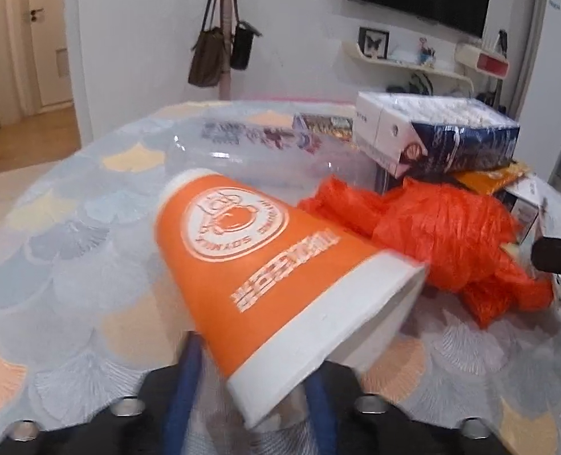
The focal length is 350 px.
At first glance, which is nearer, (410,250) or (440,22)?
(410,250)

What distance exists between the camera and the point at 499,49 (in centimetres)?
195.2

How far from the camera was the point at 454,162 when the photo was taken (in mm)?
207

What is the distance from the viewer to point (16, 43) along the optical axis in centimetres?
199.7

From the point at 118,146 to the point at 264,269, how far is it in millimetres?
244

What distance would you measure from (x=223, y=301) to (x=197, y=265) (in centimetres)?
2.3

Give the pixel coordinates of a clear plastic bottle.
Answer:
[252, 144]

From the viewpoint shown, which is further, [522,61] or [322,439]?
[522,61]

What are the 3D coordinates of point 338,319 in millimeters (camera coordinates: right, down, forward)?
(17, 27, 99)

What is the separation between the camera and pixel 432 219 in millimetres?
153

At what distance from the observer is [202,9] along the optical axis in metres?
1.357

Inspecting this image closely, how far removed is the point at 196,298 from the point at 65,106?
3169 mm

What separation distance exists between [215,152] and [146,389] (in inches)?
6.12

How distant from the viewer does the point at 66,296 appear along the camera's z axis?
163mm

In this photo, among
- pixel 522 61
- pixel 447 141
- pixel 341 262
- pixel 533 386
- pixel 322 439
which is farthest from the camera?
pixel 522 61

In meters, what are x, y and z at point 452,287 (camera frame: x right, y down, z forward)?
(0.084, 0.028, 0.155)

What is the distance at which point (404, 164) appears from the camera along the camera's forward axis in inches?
7.70

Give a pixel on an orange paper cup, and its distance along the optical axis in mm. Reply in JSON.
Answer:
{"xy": [275, 275], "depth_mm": 115}

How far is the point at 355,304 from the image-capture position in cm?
10.2
